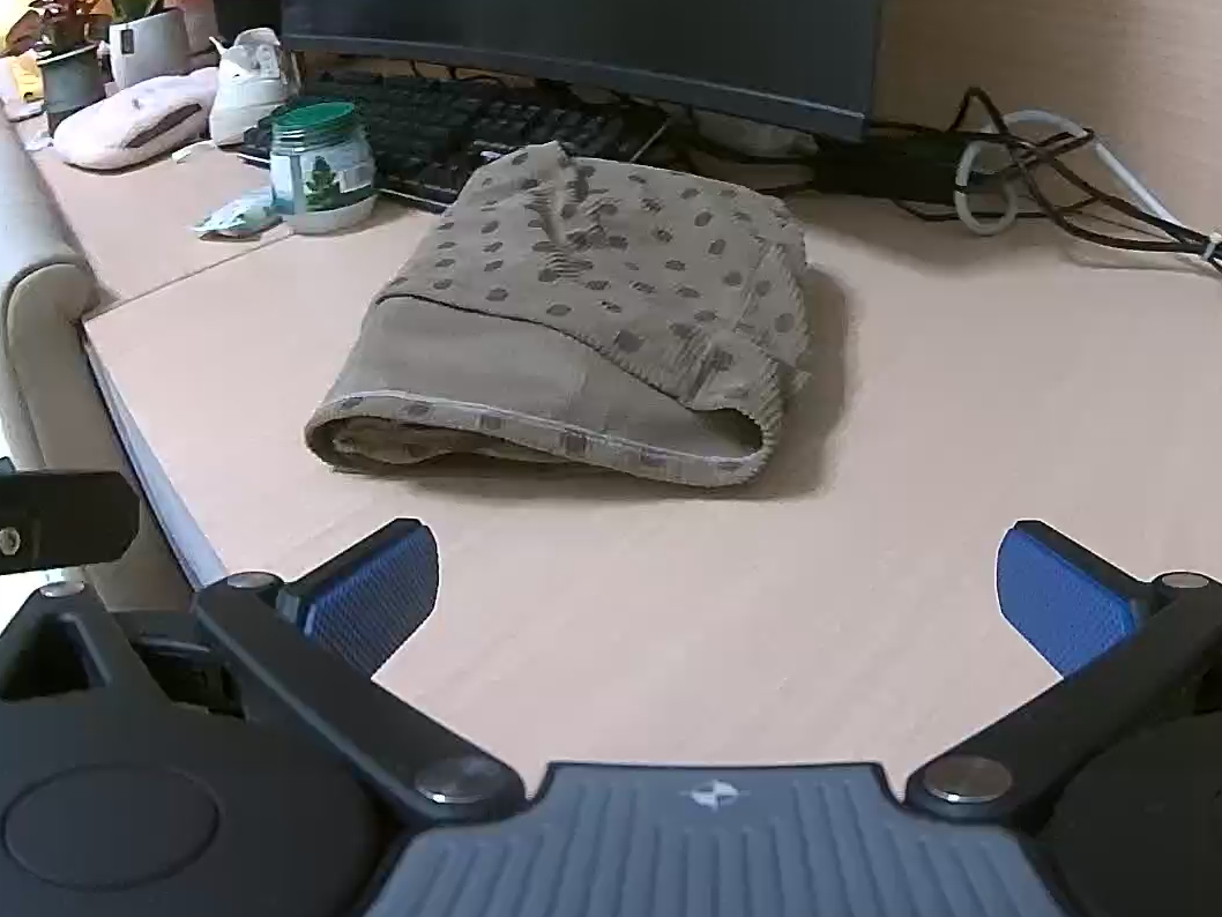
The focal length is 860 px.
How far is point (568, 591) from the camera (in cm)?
28.4
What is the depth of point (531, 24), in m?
0.567
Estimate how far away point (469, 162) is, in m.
0.580
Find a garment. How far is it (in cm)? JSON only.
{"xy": [578, 317], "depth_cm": 33.4}
